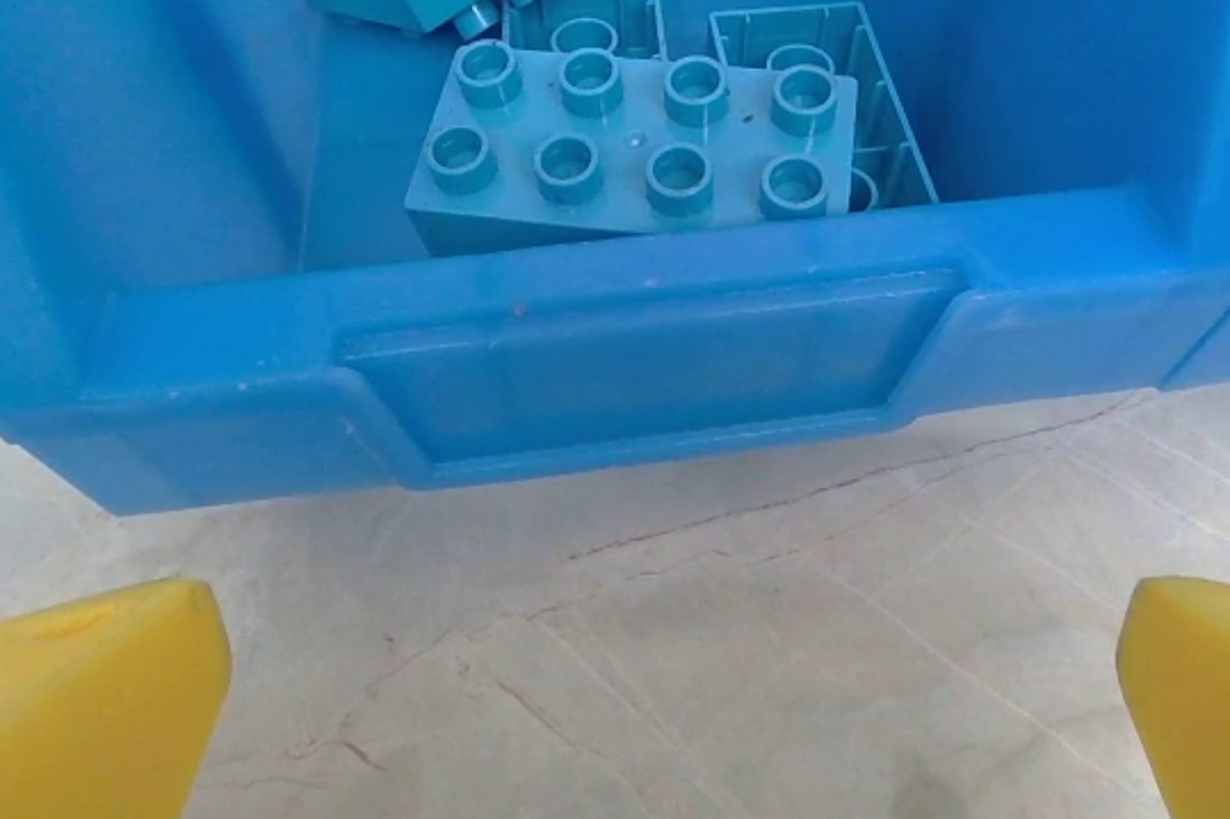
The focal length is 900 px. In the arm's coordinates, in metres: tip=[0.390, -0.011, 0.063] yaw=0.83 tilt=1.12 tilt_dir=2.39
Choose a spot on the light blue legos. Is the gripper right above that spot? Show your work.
Light blue legos: pixel (635, 138)
Where the gripper would land: (659, 728)
Gap right in the picture ≈ -0.005 m
Gap up in the picture ≈ 0.070 m
Picture right, in the arm's axes = (cos(yaw), sin(yaw)) = (cos(0.83), sin(0.83)) = (0.675, 0.738)
Picture up, in the arm's axes = (-sin(yaw), cos(yaw)) = (-0.738, 0.675)
Move = gap right · picture right + gap up · picture up = -0.005 · (0.675, 0.738) + 0.070 · (-0.738, 0.675) = (-0.055, 0.044) m
Target = tip + move = (0.390, -0.011) + (-0.055, 0.044) = (0.335, 0.033) m
Length of the move = √((-0.055)² + 0.044²) = 0.070 m
Lined up (within 0.02 m)? 0.070 ≥ 0.02, so no
